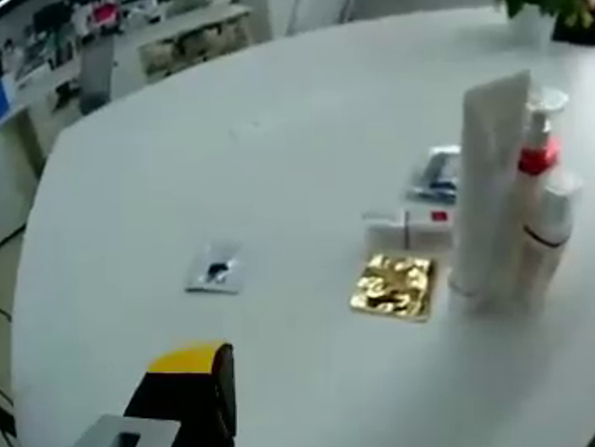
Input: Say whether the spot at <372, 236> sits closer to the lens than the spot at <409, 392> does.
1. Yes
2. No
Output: 2
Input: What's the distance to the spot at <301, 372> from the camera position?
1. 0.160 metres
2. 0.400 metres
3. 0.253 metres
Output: 3
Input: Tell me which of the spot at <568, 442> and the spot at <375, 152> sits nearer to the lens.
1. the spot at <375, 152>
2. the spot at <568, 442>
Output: 2
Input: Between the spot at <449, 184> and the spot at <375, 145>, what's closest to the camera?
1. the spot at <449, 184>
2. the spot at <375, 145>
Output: 1
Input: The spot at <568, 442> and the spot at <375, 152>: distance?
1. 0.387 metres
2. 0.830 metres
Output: 1
